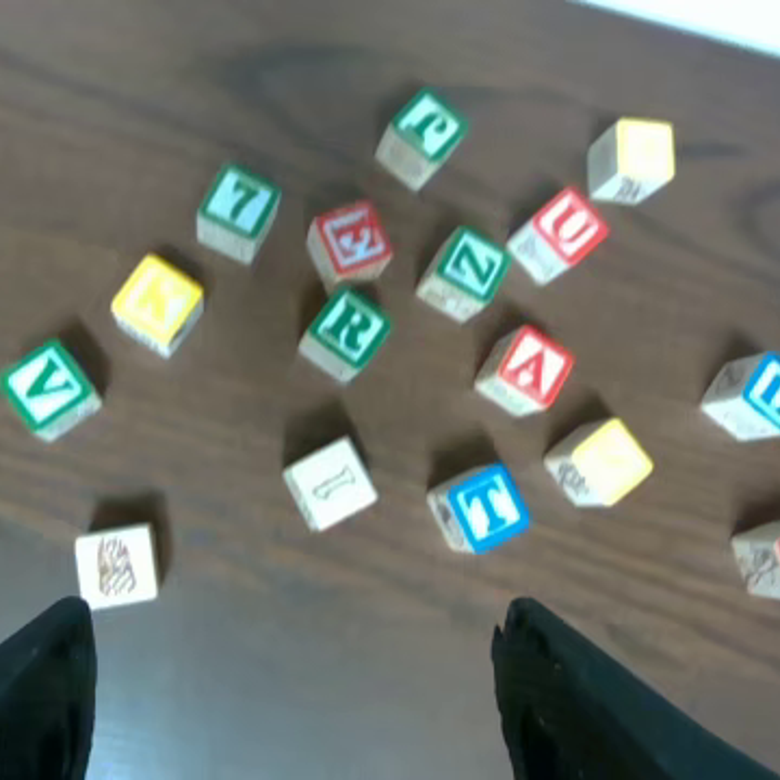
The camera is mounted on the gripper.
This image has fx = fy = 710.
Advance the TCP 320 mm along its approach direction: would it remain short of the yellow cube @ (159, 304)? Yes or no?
no
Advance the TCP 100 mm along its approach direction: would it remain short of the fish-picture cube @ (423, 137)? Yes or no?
yes
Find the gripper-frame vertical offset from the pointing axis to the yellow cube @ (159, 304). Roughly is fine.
0.03 m down
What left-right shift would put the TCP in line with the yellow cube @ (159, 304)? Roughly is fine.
0.06 m to the left
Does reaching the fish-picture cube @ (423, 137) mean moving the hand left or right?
right
